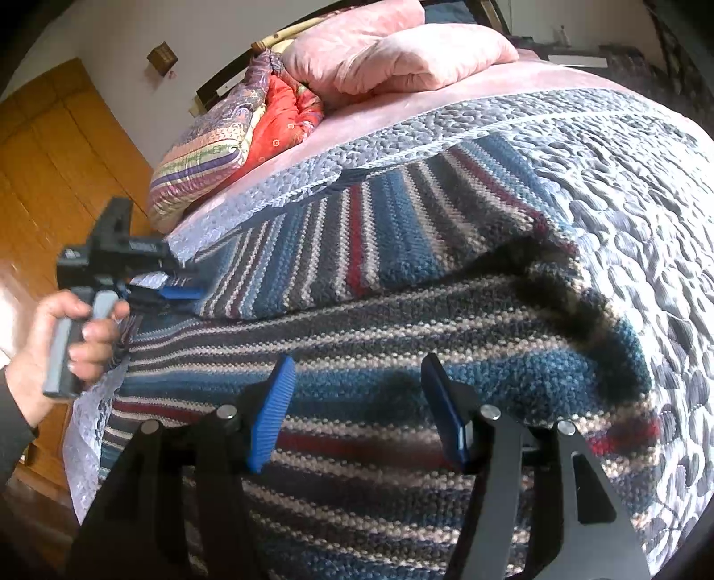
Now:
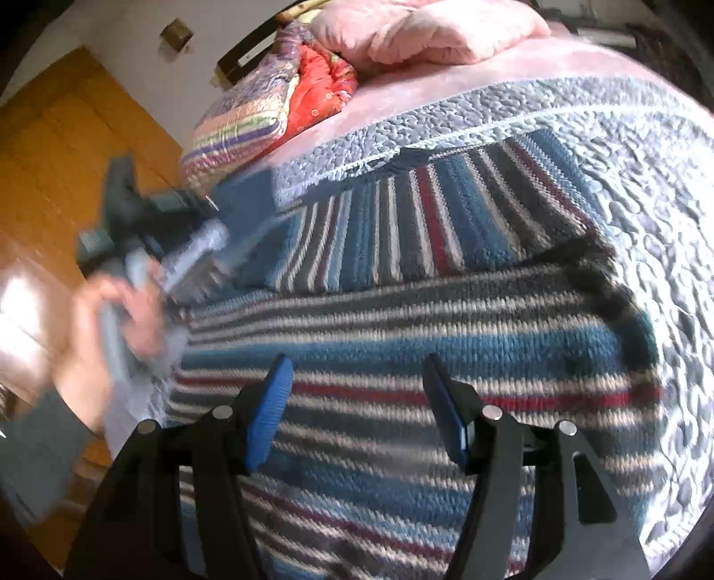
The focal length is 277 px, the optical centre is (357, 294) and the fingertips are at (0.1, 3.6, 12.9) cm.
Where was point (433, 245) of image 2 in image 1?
[350, 264]
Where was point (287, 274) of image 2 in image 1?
[210, 301]
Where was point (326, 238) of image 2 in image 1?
[252, 263]
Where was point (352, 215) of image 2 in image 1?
[280, 239]
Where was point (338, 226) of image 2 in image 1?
[265, 250]
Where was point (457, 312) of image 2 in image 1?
[368, 342]
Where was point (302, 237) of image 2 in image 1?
[232, 263]
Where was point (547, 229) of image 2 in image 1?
[482, 229]
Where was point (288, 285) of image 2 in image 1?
[210, 313]
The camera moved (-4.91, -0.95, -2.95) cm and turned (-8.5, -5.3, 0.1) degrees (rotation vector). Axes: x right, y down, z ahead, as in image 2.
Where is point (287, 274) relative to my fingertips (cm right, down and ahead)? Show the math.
In image 1: (210, 301)
Lens distortion: too large to triangulate
Depth ≈ 29.9 cm
Right of the camera ≈ -7.8 cm
Down from the camera ≈ -2.2 cm
From the fingertips = (right, down, depth) − fingertips = (-7.8, -2.2, 29.9) − (0.1, 3.6, 12.9) = (-7.9, -5.8, 17.0) cm
Between the fingers? no
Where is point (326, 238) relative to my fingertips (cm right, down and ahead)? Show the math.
In image 1: (252, 263)
Lens distortion: too large to triangulate
Depth ≈ 30.0 cm
Right of the camera = (x − centre x) × depth ÷ focal length = (326 − 357) × 30.0 ÷ 277 = -3.4 cm
Down from the camera = (y − centre y) × depth ÷ focal length = (238 − 294) × 30.0 ÷ 277 = -6.1 cm
From the fingertips = (right, down, depth) − fingertips = (-3.4, -6.1, 30.0) − (0.1, 3.6, 12.9) = (-3.5, -9.7, 17.1) cm
Between the fingers? no
